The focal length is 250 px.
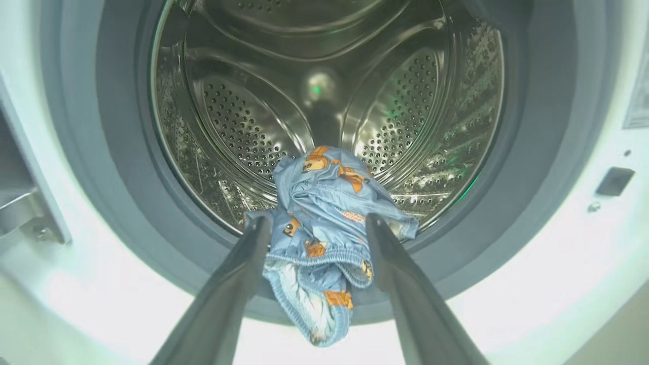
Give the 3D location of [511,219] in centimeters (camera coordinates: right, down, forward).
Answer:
(15.2, 2.1, 19.6)

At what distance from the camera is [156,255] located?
185 millimetres

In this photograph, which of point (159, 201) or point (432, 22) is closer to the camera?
point (159, 201)

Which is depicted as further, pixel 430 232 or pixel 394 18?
pixel 394 18

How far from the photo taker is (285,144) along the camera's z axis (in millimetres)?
516

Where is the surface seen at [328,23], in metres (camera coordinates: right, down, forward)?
(0.010, -0.296, 0.427)

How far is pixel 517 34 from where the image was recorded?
0.171 metres

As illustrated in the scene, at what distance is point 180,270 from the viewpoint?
0.193 meters

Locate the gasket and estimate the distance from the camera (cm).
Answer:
(116, 152), 15.0 cm

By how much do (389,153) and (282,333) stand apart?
0.425 meters

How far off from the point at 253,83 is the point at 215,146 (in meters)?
0.144

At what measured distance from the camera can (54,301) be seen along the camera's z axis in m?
0.183

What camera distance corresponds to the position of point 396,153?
544 mm

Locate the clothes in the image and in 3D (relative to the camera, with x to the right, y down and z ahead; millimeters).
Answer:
(324, 227), at (2, 32, 231)

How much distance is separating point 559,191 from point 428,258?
0.389 feet

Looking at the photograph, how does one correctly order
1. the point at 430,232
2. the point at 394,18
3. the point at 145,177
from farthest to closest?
1. the point at 394,18
2. the point at 430,232
3. the point at 145,177

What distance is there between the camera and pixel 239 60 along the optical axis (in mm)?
441

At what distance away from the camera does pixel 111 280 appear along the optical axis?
0.629 ft

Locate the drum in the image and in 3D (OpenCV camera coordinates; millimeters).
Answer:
[243,116], at (-155, -151, 488)

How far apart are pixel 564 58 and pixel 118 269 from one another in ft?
1.117
